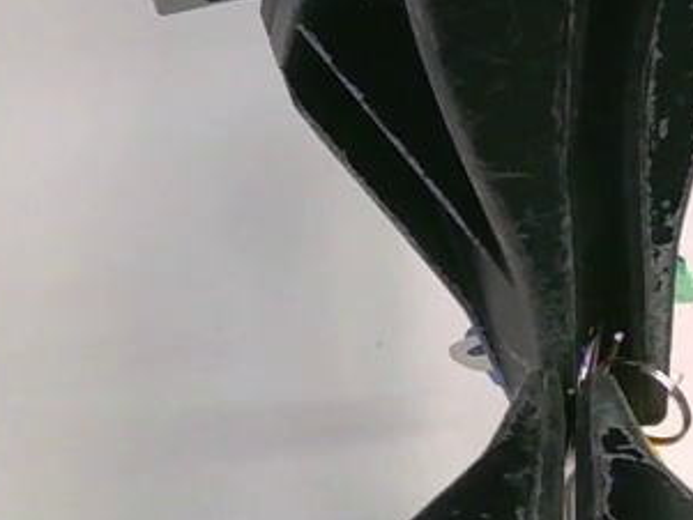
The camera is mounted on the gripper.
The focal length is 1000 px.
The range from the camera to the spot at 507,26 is 11cm.
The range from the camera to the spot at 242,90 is 45cm.
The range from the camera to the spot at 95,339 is 43cm.
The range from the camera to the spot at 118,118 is 47cm.
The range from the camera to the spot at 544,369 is 14cm.
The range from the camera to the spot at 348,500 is 37cm.
